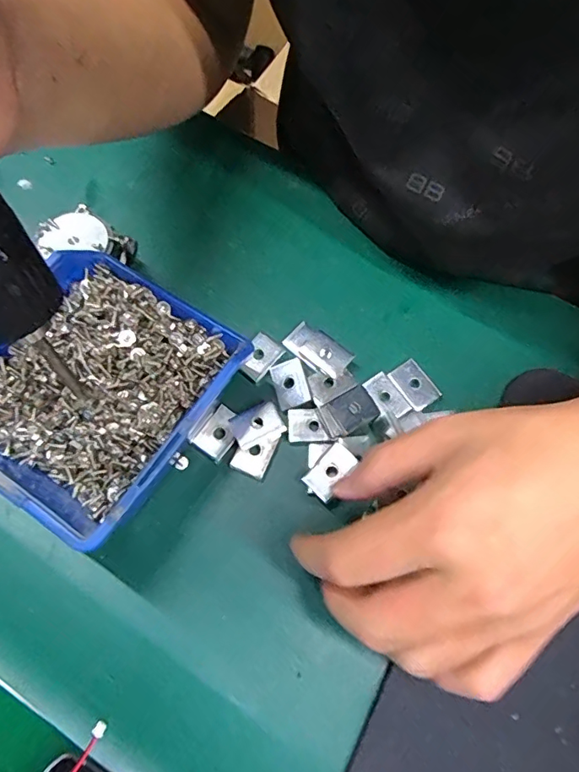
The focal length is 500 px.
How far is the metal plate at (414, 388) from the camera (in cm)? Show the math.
Opposite edges: (399, 365), (430, 405)
Physical size ≈ 3.0 cm
Size in the image = √((430 − 399)² + (405 − 365)²) = 51 px
Distance from the camera = focal length × physical size ÷ size in the image = 500 × 3.0 ÷ 51 = 29.4 cm
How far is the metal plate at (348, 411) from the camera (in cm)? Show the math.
Opposite edges: (324, 428), (372, 400)
Physical size ≈ 3.1 cm
Size in the image = √((372 − 324)² + (428 − 400)²) = 56 px
Distance from the camera = focal length × physical size ÷ size in the image = 500 × 3.1 ÷ 56 = 27.7 cm
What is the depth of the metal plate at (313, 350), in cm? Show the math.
Opposite edges: (292, 330), (345, 371)
Physical size ≈ 4.0 cm
Size in the image = √((345 − 292)² + (371 − 330)²) = 67 px
Distance from the camera = focal length × physical size ÷ size in the image = 500 × 4.0 ÷ 67 = 29.9 cm
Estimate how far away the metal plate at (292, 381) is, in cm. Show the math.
Opposite edges: (283, 361), (297, 408)
Physical size ≈ 2.8 cm
Size in the image = √((297 − 283)² + (408 − 361)²) = 49 px
Distance from the camera = focal length × physical size ÷ size in the image = 500 × 2.8 ÷ 49 = 28.6 cm
